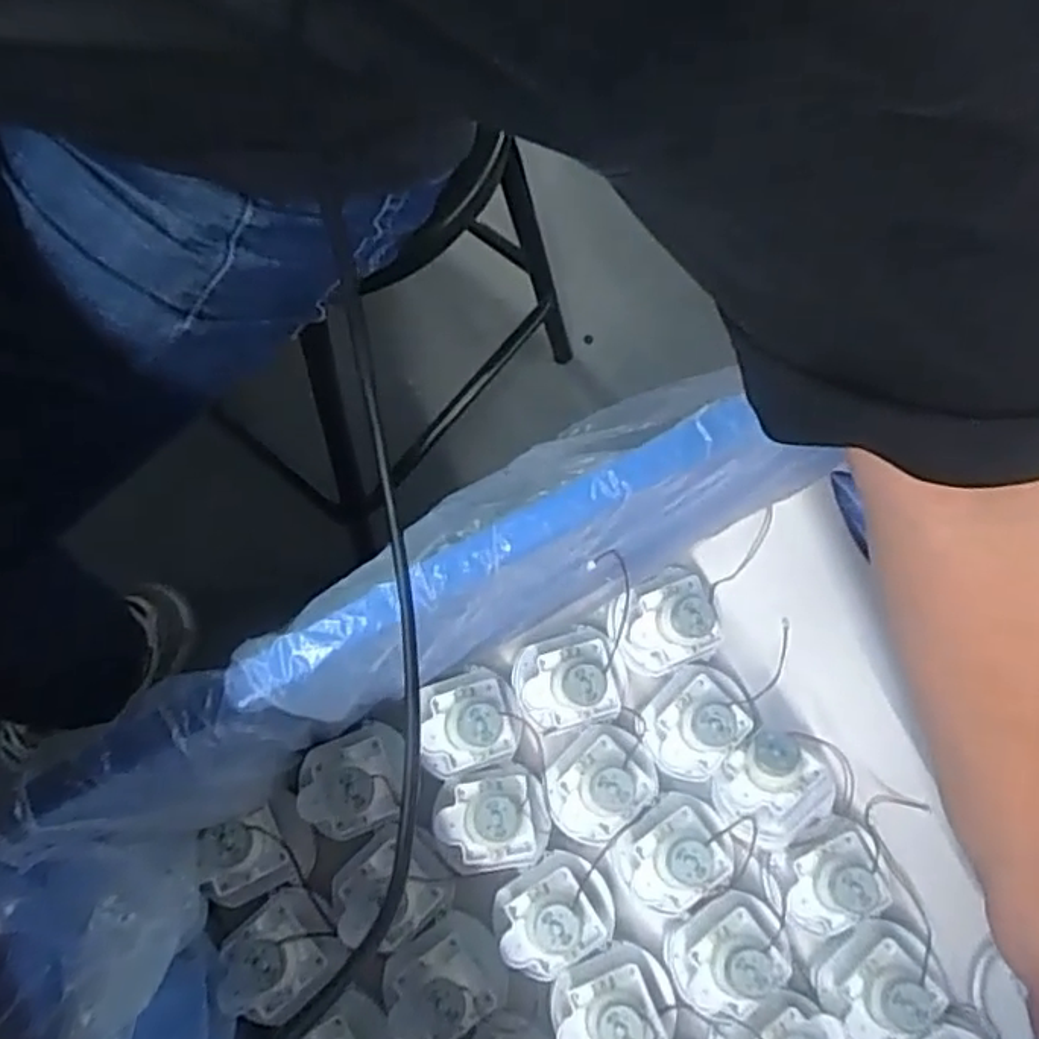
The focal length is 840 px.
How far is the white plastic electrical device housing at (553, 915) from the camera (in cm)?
47.6
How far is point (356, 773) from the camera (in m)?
0.463
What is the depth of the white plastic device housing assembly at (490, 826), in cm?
48.6
